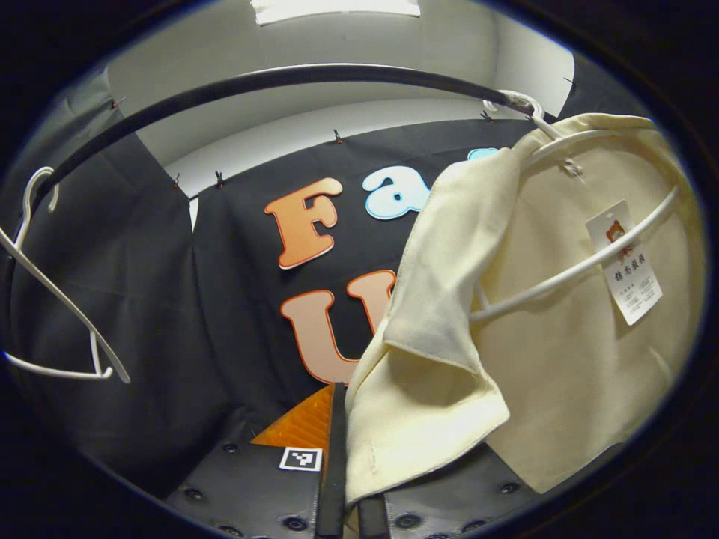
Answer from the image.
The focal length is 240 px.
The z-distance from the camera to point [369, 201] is 72 cm.
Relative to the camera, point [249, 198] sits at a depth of 84 cm.
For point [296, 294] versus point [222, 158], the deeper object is point [222, 158].
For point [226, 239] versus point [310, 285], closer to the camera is point [310, 285].
